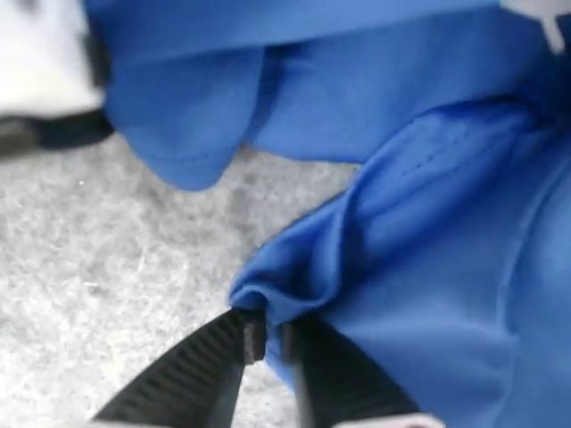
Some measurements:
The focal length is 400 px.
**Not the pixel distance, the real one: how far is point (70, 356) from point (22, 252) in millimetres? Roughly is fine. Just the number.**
41

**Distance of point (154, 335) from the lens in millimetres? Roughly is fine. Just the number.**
131

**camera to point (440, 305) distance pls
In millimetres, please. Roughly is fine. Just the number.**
116

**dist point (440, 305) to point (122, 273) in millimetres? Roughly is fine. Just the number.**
94

